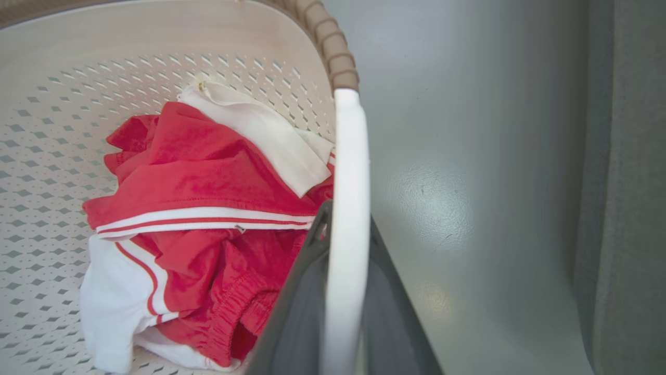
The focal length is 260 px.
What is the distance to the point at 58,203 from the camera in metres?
0.209
